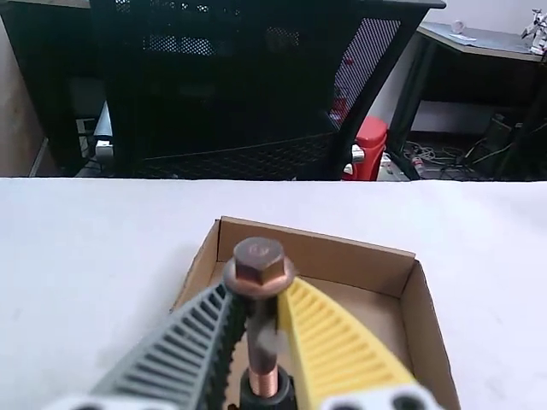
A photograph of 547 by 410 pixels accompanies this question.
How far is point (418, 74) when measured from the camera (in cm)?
160.7

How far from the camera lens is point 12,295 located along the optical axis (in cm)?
26.4

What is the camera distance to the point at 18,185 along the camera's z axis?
1.186 ft

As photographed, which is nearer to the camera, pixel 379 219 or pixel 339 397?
pixel 339 397

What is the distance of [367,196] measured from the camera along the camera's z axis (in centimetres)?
41.1

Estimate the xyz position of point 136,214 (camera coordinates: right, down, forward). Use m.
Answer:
(-0.123, 0.009, 0.346)

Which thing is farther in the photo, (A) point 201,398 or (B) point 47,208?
(B) point 47,208

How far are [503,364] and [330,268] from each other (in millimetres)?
131

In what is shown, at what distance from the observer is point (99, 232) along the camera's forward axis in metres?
0.322

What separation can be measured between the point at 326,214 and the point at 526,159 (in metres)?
1.565

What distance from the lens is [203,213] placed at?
35.8 cm

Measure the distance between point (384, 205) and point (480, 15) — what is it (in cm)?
155.5

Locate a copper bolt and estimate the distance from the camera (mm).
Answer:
[258,260], 115 mm

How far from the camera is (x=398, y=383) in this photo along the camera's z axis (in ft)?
0.278

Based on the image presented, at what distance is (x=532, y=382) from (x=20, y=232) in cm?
38.9

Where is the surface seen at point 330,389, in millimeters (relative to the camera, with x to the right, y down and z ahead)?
(12, 40, 84)

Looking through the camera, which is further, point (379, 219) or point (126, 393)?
point (379, 219)

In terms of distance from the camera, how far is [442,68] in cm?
167.3
